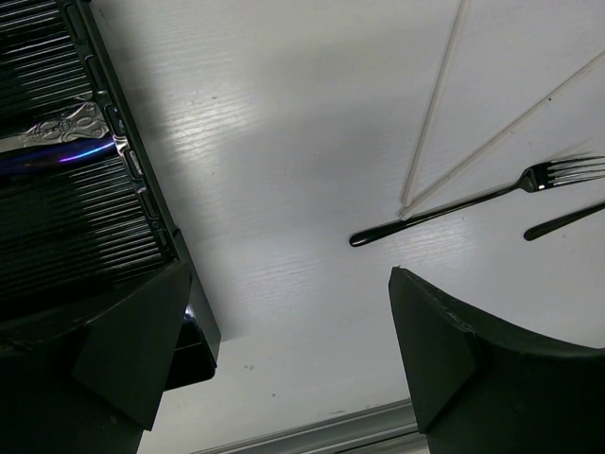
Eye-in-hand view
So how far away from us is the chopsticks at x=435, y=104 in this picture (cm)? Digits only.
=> 28.4
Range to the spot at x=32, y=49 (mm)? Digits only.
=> 240
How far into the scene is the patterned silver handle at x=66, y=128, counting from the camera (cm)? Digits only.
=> 25.3
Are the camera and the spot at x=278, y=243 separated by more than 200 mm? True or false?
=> True.
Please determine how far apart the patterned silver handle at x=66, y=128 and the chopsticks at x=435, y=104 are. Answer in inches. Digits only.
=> 10.5
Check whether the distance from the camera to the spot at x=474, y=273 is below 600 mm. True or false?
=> True.
